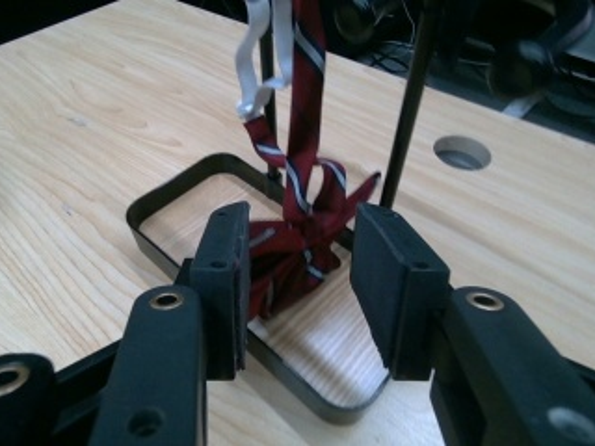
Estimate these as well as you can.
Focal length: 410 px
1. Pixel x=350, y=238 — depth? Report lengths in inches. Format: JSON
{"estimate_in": 10.8}
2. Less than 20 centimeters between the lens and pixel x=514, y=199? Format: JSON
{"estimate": false}
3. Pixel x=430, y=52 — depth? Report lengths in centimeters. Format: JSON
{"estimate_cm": 16.3}
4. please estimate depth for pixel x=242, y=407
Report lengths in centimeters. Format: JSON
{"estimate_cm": 21.9}
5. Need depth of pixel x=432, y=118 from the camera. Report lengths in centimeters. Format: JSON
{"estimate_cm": 40.9}
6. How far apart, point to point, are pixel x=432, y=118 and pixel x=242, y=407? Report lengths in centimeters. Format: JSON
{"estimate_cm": 32.3}
